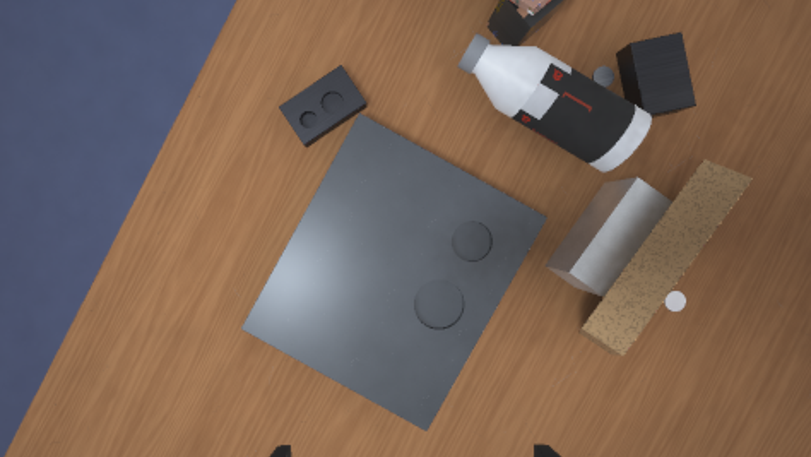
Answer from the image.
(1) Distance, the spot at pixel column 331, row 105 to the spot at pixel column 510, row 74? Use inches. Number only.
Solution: 6
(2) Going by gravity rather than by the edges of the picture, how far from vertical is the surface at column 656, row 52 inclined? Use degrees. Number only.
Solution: 90
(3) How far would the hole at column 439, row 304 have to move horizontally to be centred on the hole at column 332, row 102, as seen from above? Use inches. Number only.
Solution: 8
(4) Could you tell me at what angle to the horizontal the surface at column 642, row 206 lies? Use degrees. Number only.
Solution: 0
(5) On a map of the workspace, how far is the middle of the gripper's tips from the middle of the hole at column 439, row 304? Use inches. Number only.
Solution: 2
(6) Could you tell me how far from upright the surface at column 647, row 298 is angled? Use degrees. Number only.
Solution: 61
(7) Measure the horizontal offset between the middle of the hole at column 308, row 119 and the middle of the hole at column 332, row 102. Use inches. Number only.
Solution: 1
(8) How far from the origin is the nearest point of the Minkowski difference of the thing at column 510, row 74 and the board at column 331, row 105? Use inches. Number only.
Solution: 3
